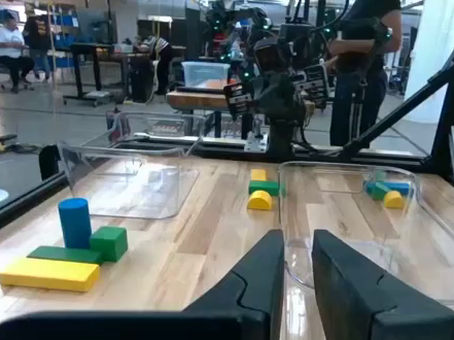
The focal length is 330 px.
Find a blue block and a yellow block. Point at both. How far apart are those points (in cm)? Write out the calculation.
Blue block: at (73, 206), depth ≈ 36.8 cm
Yellow block: at (40, 273), depth ≈ 32.9 cm
Gap in the image plane ≈ 6.6 cm
Depth gap = 36.8 − 32.9 = 3.9 cm
Total distance = √(gap in the image plane² + depth gap²) = √(6.6² + 3.9²) = 7.7 cm
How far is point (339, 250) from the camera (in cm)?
8.7
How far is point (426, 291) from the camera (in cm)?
36.5
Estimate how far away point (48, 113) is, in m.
4.23
